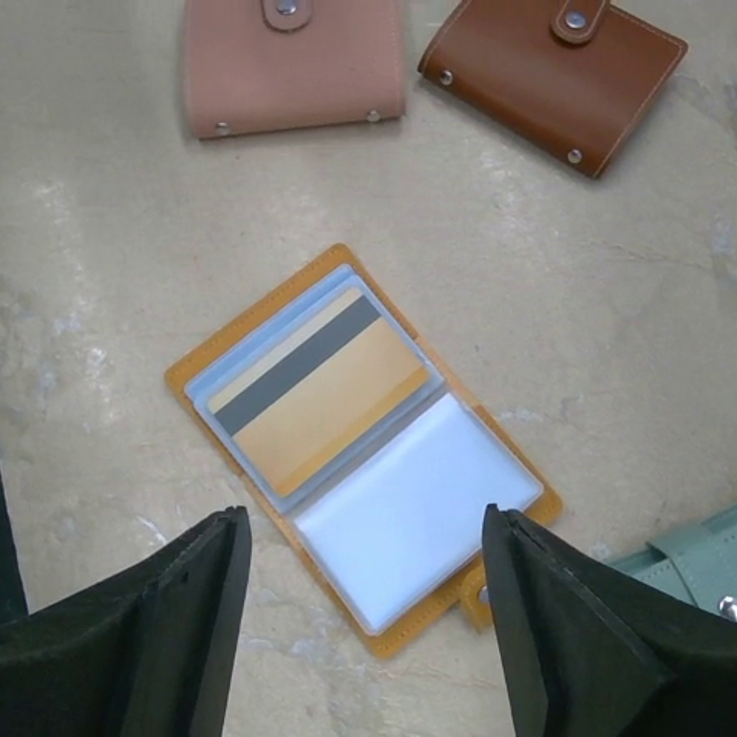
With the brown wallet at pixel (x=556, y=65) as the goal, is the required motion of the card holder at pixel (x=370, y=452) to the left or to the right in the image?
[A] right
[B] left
A
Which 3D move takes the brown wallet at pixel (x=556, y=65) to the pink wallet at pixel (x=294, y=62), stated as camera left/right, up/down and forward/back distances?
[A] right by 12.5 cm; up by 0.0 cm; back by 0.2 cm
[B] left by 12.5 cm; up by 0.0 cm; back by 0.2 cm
B
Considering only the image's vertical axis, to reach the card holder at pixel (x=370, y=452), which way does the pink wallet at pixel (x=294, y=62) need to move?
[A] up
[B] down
B
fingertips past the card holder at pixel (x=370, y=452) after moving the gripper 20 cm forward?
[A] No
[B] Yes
B
